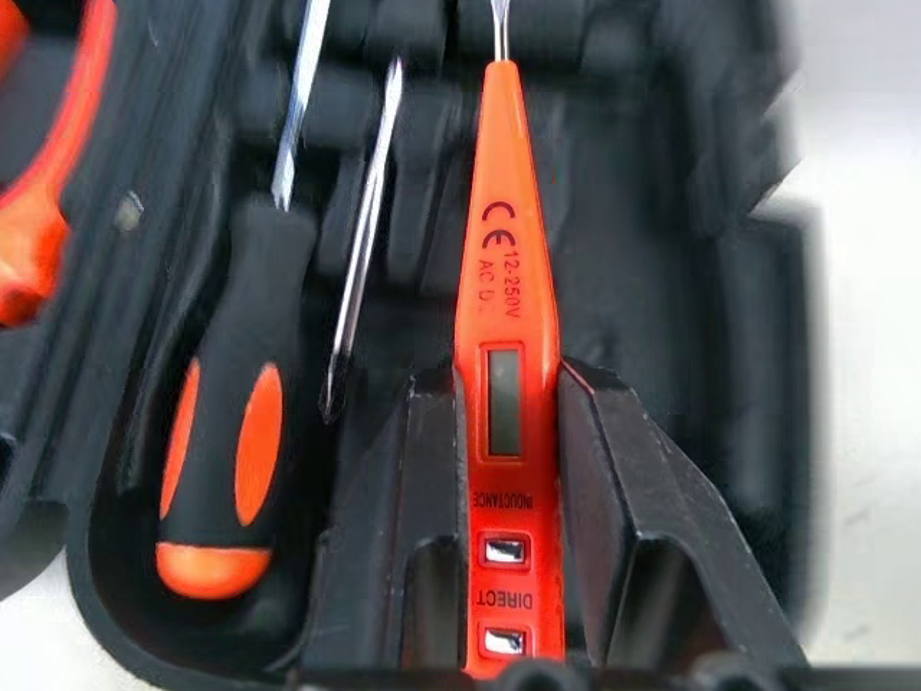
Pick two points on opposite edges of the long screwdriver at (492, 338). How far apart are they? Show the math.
True size ≈ 1.7 cm
Endpoints: (456, 339), (559, 337)
Size in the image = √((559 − 456)² + (339 − 337)²) = 103 px
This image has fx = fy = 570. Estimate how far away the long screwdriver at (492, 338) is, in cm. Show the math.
Distance from the camera = focal length × true size / size in the image = 570 × 1.7 / 103 = 9.4 cm
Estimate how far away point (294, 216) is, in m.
0.13
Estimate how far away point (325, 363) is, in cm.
12.8
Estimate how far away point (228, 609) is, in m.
0.11
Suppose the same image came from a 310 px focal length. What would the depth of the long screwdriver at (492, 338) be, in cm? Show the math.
Distance from the camera = focal length × true size / size in the image = 310 × 1.7 / 103 = 5.1 cm
